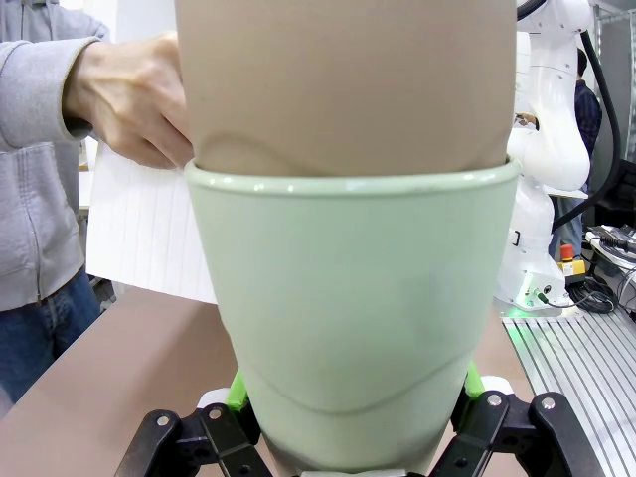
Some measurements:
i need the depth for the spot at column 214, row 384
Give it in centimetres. 37.8 cm
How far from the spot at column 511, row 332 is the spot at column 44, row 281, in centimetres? 94.3 cm
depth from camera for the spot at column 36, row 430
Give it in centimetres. 26.6 cm
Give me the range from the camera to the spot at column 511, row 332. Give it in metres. 0.683 m
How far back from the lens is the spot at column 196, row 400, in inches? 13.8 in
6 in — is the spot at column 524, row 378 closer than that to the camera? no
